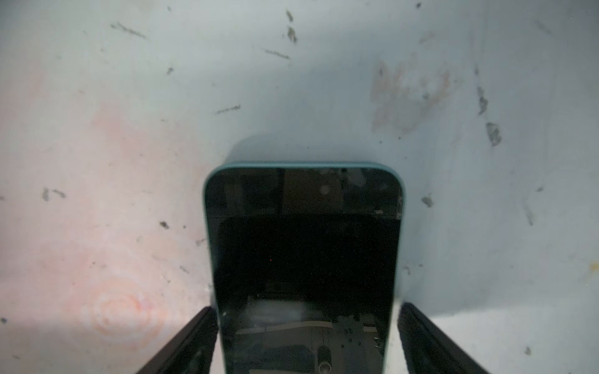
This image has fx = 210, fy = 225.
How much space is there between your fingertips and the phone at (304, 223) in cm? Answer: 4.4
